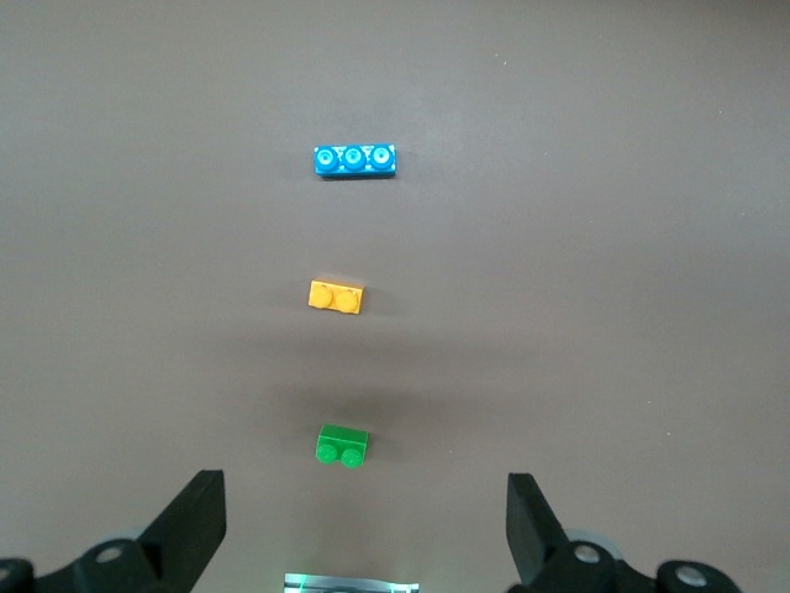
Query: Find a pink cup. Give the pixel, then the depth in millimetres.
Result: The camera can't see the pink cup from here.
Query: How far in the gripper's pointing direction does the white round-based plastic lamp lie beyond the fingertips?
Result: The camera can't see the white round-based plastic lamp from here.
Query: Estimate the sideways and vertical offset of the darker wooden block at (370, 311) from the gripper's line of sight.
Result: I can't find the darker wooden block in this picture.
